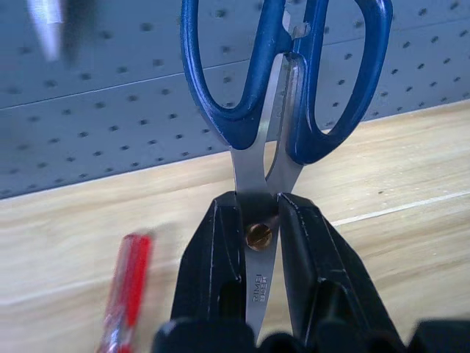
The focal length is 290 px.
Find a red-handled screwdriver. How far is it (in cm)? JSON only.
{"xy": [131, 279], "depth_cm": 20.6}
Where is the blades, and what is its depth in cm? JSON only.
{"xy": [259, 165], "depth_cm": 9.9}
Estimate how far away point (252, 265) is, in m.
0.11
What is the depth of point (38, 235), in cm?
23.6
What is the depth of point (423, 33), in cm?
23.9
